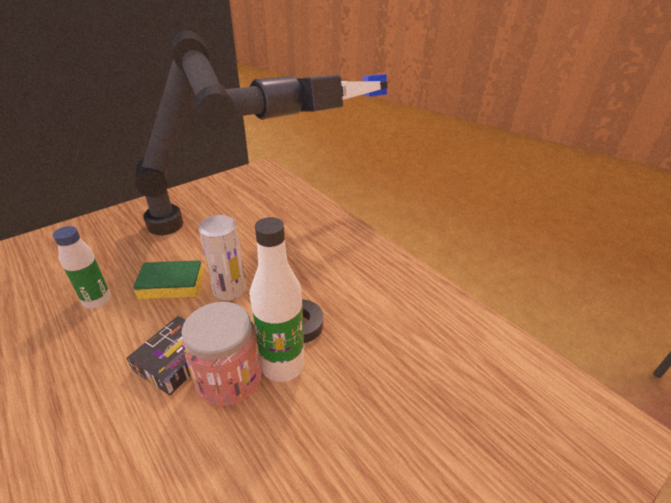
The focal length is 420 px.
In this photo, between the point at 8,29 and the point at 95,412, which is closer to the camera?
the point at 95,412

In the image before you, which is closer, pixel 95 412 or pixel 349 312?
pixel 95 412

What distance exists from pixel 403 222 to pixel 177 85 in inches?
66.97

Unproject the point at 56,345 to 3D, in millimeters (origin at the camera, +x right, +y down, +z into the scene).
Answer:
(-394, 133, 589)

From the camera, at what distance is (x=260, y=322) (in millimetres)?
485

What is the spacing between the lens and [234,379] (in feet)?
1.606

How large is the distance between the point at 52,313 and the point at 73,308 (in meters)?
0.029

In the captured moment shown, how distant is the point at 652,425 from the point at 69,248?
2.604 feet

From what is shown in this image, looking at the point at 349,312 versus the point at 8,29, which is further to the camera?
the point at 8,29

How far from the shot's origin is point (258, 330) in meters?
0.500

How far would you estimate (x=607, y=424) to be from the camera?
512mm

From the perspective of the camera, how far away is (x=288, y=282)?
1.516 ft

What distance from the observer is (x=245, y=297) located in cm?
67.1

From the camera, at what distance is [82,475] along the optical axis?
0.454 m

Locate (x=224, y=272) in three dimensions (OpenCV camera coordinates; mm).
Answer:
(-166, 32, 622)

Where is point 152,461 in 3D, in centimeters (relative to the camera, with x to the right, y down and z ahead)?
(-20.5, 23.5, 46.7)

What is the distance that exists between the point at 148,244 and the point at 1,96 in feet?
1.283

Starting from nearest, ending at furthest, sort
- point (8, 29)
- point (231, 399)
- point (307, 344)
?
point (231, 399) → point (307, 344) → point (8, 29)

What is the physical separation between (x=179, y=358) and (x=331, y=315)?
226 millimetres

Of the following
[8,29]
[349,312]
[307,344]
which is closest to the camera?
[307,344]

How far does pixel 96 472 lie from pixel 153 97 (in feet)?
2.575

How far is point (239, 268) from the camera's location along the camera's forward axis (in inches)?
25.08

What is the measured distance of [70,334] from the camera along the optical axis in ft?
1.983
